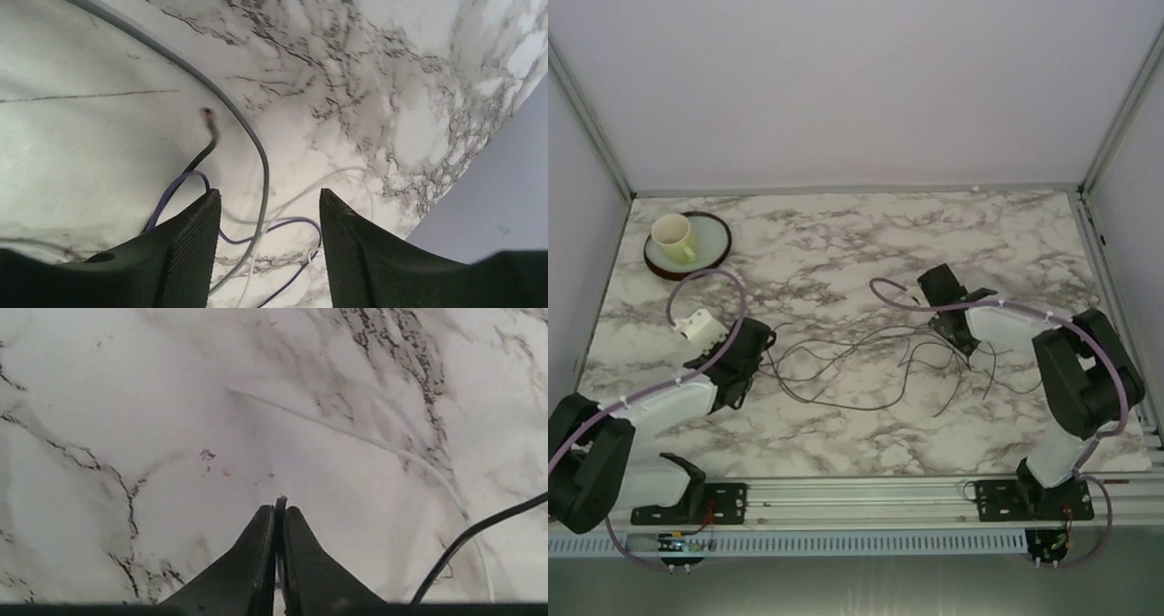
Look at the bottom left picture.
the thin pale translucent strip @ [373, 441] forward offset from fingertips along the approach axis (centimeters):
3.0
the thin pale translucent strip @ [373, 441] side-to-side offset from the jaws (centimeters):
right 3.5
